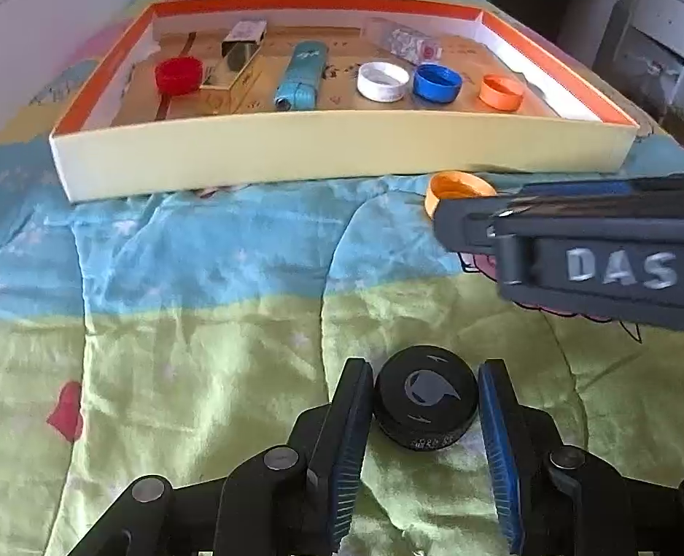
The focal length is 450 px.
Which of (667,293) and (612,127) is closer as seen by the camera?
(667,293)

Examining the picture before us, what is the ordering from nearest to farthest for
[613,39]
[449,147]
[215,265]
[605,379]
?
[605,379]
[215,265]
[449,147]
[613,39]

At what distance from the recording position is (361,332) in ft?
0.472

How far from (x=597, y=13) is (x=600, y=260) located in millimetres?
2536

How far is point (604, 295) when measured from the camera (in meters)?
0.068

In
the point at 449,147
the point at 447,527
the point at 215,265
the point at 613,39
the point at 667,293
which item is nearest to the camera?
the point at 667,293

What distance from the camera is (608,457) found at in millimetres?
113

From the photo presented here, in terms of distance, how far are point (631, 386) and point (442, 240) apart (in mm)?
86

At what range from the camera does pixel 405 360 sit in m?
0.123

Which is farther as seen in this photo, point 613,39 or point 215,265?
point 613,39

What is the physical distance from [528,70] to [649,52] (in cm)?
140.7

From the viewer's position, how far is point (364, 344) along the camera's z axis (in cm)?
14.1

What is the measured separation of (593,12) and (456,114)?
243.5cm

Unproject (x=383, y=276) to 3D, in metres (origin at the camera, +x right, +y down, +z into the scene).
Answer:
(0.015, -0.001, 0.161)

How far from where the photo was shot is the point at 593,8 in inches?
70.58

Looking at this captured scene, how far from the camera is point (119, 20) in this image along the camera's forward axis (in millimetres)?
382

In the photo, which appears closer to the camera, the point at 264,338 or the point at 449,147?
the point at 264,338

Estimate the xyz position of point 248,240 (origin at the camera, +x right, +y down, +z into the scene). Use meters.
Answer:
(-0.035, -0.014, 0.167)

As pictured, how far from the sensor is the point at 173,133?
0.164 metres

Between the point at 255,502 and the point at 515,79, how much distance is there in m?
0.334

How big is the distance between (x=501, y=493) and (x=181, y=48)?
349 mm

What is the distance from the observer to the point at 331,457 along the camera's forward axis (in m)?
0.082

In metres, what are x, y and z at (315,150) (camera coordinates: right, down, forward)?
(-0.012, -0.053, 0.184)
